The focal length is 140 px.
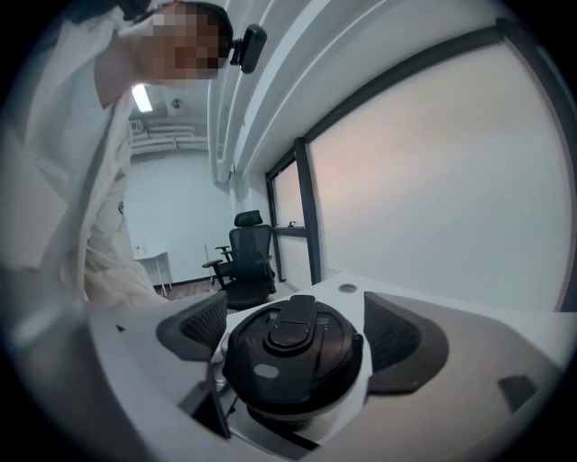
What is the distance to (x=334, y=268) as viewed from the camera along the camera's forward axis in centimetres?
111.3

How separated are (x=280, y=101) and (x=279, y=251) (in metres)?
1.820

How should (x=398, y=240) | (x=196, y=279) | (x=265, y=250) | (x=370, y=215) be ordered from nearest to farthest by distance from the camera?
(x=398, y=240)
(x=370, y=215)
(x=265, y=250)
(x=196, y=279)

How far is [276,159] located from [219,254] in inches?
82.29

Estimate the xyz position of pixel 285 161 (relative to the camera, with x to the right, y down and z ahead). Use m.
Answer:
(-0.049, -0.767, 1.472)

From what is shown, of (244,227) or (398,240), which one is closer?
(398,240)

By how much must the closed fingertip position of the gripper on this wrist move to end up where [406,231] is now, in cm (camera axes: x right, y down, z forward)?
(61.9, -3.4, 48.2)

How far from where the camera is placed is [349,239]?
942 millimetres

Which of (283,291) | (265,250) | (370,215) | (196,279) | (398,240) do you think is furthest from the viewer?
(196,279)

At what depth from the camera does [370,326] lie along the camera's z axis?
6.8 cm

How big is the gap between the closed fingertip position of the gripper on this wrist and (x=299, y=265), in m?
1.515

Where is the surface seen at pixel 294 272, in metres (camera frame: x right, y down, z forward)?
(0.061, 0.583, 1.712)

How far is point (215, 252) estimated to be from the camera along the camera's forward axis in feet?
8.217

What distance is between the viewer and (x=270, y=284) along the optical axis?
115.1 centimetres

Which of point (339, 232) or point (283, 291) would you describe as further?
point (283, 291)

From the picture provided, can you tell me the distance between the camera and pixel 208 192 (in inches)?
95.45

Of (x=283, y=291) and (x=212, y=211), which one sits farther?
(x=212, y=211)

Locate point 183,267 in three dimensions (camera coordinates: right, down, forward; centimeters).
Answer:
(-205.2, 76.7, 219.4)

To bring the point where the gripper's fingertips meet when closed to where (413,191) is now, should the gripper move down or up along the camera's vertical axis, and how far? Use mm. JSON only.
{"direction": "up", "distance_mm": 233}

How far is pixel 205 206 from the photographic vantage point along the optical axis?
7.887ft

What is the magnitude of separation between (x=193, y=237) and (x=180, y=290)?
3.283ft

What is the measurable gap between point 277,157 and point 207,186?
1.707 metres

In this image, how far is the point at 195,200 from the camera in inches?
90.81

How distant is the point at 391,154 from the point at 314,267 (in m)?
1.054

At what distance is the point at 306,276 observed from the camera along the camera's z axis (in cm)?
145.1

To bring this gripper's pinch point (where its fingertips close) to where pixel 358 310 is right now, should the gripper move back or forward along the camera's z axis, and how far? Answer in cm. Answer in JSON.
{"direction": "forward", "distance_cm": 20.1}

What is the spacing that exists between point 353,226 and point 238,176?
2208 mm
